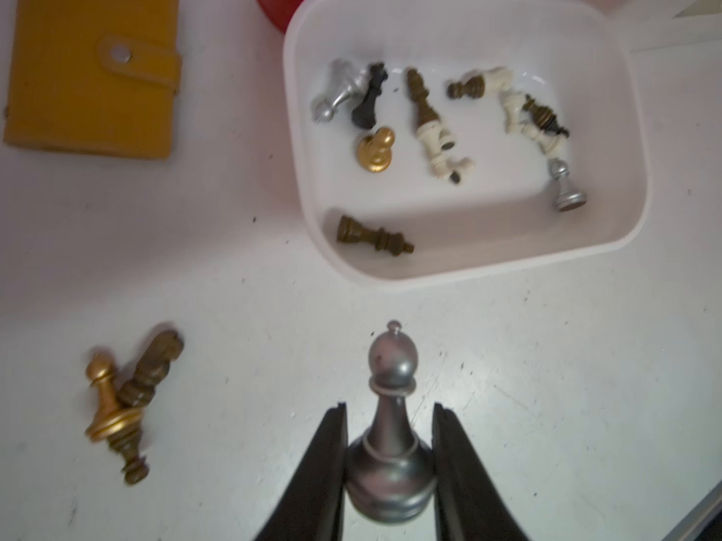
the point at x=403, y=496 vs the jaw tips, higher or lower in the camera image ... Lower.
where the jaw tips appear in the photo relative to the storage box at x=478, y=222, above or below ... Below.
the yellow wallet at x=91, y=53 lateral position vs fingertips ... Left 6.6 inches.
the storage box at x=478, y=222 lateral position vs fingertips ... Right 2.9 inches.
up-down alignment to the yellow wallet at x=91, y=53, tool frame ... Up 3.6 inches.
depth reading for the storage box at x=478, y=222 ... 10.5 inches.
